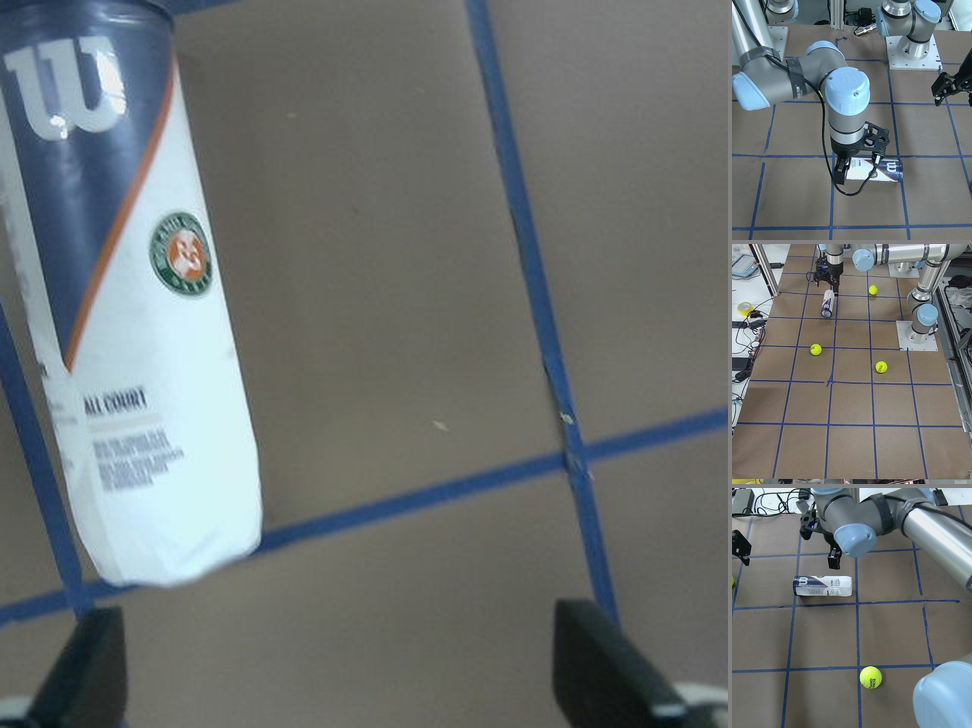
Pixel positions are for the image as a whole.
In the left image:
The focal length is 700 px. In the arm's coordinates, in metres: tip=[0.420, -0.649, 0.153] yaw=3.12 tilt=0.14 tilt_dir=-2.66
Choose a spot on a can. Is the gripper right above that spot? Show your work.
Can: pixel (121, 333)
Where the gripper would land: (270, 481)
Error right in the image ≈ -0.055 m
Error up in the image ≈ 0.067 m
Image right, in the arm's axes = (cos(yaw), sin(yaw)) = (cos(3.12), sin(3.12)) = (-1.000, 0.022)
Image up, in the arm's axes = (-sin(yaw), cos(yaw)) = (-0.022, -1.000)
Move = error right * image right + error up * image up = -0.055 * (-1.000, 0.022) + 0.067 * (-0.022, -1.000) = (0.054, -0.068) m
Target = tip + move = (0.420, -0.649) + (0.054, -0.068) = (0.474, -0.717) m
Length of the move = sqrt(0.054^2 + (-0.068)^2) = 0.087 m
Lined up (within 0.02 m)? 0.087 >= 0.02, so no
